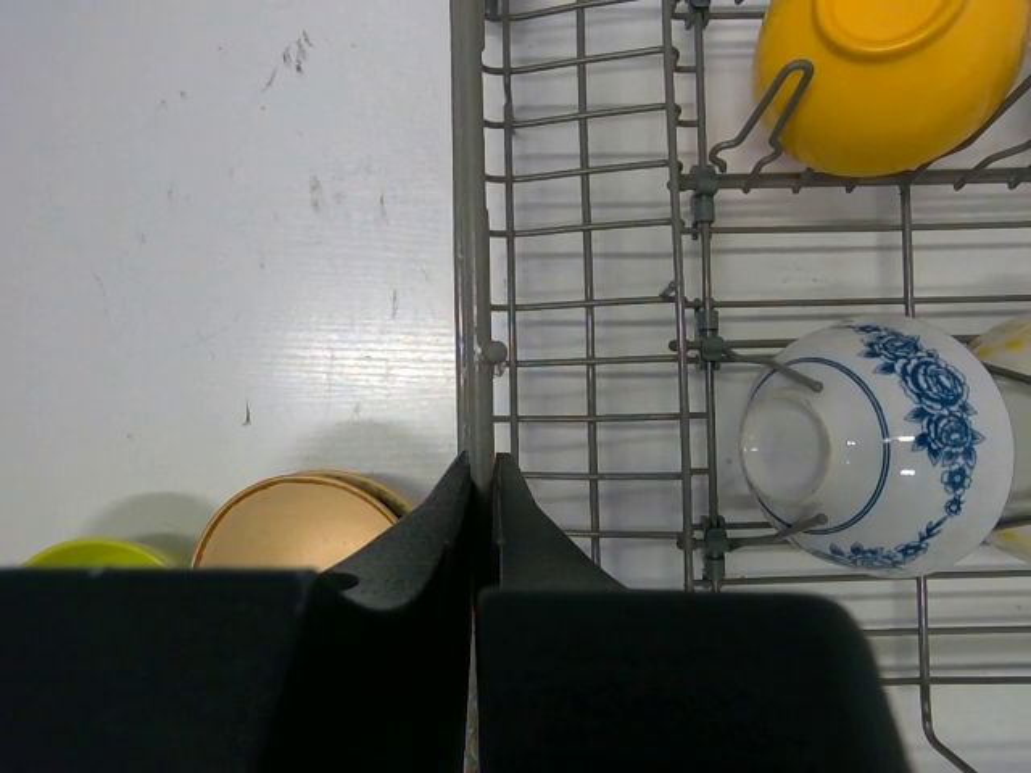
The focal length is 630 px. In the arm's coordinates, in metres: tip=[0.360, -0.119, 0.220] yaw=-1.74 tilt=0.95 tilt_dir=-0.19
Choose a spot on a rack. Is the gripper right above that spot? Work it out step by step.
Rack: pixel (588, 242)
Where the gripper would land: (497, 447)
Error right in the image ~ 0.049 m
Error up in the image ~ 0.112 m
Image right, in the arm's axes = (cos(yaw), sin(yaw)) = (cos(-1.74), sin(-1.74)) = (-0.168, -0.986)
Image up, in the arm's axes = (-sin(yaw), cos(yaw)) = (0.986, -0.168)
Move = error right * image right + error up * image up = 0.049 * (-0.168, -0.986) + 0.112 * (0.986, -0.168) = (0.102, -0.067) m
New position = tip + move = (0.360, -0.119) + (0.102, -0.067) = (0.462, -0.186) m
Length of the move = sqrt(0.102**2 + (-0.067)**2) = 0.122 m
Lined up (within 0.02 m)? 0.122 >= 0.02, so no
